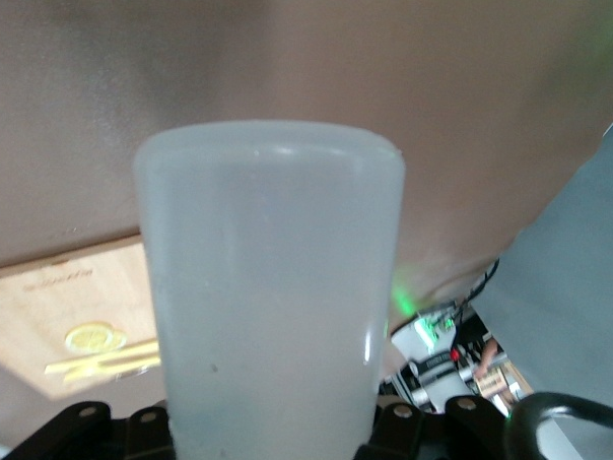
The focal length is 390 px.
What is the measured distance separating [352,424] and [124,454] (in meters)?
0.063

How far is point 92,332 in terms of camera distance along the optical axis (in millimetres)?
546

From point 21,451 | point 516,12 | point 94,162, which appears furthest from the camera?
point 516,12

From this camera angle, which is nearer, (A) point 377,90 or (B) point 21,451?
(B) point 21,451

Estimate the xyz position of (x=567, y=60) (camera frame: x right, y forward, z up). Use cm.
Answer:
(35.9, 52.8, 23.3)

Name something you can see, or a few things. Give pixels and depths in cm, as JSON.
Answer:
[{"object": "sauce", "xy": [270, 299], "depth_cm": 11.1}]

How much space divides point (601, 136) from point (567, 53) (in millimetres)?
330

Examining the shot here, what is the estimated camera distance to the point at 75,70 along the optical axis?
0.301m

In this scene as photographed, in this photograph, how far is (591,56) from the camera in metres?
0.541

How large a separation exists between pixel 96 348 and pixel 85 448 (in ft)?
1.817

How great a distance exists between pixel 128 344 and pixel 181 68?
452 millimetres

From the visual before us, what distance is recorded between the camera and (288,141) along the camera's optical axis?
109 millimetres

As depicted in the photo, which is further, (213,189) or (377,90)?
(377,90)

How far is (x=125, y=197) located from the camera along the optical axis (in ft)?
1.351

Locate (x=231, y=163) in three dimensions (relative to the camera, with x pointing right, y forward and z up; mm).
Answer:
(-20, 106, 18)

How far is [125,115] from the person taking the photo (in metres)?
0.344

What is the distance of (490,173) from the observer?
27.06 inches

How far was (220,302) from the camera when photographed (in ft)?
0.363
